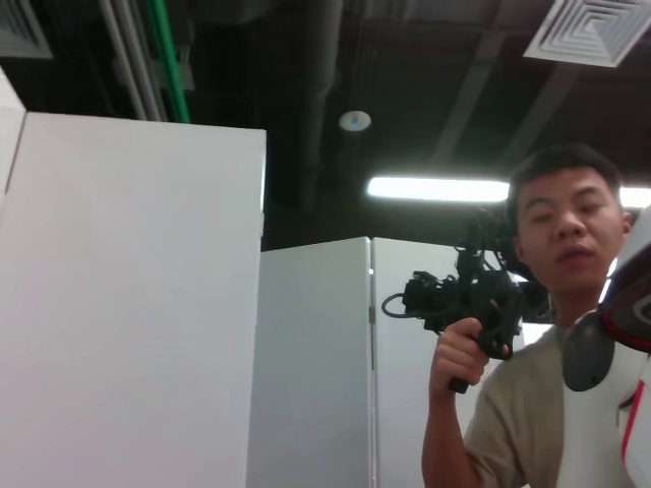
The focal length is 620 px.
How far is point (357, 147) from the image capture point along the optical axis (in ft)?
16.02

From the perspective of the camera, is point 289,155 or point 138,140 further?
point 289,155

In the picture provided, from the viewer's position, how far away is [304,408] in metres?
1.55

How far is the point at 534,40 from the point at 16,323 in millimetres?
2914

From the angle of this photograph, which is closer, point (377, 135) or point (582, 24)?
point (582, 24)

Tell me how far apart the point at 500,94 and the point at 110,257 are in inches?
136.82

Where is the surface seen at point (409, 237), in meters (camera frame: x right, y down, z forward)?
(0.842, -0.091, 5.761)

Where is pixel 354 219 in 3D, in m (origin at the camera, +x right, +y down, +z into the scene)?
(0.335, -0.265, 5.825)

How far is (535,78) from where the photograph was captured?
375.9 centimetres

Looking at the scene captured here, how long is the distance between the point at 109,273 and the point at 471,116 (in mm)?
3706

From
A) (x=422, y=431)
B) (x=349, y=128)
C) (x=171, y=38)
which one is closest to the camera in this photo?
(x=422, y=431)

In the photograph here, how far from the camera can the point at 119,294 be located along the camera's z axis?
3.102ft

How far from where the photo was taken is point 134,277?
0.96 m

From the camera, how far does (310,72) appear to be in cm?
315.0

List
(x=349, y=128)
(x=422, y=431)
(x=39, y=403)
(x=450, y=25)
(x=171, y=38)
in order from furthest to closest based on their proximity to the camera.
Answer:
(x=349, y=128), (x=450, y=25), (x=171, y=38), (x=422, y=431), (x=39, y=403)

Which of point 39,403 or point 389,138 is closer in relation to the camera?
point 39,403

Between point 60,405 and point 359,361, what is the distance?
0.82m

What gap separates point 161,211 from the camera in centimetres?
100.4

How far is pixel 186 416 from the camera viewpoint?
896 millimetres

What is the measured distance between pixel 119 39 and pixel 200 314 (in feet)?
6.33

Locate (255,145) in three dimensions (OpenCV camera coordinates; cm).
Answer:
(-10.9, -17.5, 107.0)

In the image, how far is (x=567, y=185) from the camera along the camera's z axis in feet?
2.95

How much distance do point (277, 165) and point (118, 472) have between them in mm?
4437
